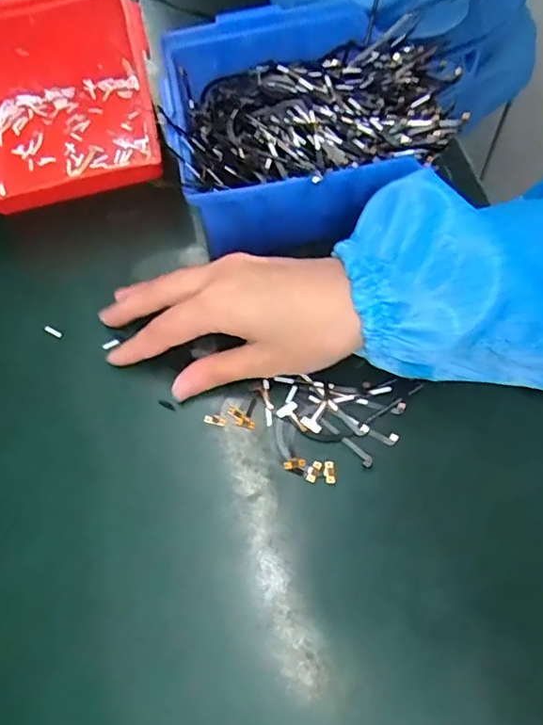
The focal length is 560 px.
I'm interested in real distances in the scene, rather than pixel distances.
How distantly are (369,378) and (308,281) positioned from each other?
0.07 meters

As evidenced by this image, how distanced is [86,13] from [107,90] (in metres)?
0.05

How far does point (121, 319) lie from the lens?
0.32m

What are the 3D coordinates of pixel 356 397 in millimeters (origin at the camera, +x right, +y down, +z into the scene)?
(45, 19, 301)

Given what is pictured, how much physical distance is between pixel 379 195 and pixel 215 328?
0.10 m

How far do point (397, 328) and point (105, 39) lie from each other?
29.5cm

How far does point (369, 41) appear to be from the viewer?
1.129ft

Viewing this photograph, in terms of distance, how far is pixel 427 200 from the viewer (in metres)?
0.26

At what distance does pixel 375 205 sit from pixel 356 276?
0.04 m

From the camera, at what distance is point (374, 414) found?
29.8 centimetres

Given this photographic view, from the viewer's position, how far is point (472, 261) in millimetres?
245

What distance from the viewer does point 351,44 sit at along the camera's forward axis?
34.5 cm

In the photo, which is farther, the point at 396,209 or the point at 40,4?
the point at 40,4

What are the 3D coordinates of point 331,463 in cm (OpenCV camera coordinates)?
(3.1, 5.2, 28.6)

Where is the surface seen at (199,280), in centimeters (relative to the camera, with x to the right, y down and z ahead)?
(-3.6, -4.1, 28.4)

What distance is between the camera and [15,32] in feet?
1.20

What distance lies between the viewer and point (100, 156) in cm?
37.7

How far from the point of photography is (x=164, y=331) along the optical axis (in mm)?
291

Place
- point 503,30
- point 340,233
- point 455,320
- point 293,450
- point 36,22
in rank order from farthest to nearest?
point 503,30
point 36,22
point 340,233
point 293,450
point 455,320

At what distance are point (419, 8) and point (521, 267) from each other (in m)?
0.23

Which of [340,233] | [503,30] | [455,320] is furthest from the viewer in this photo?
[503,30]

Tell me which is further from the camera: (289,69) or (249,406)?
(289,69)

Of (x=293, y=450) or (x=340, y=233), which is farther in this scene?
(x=340, y=233)
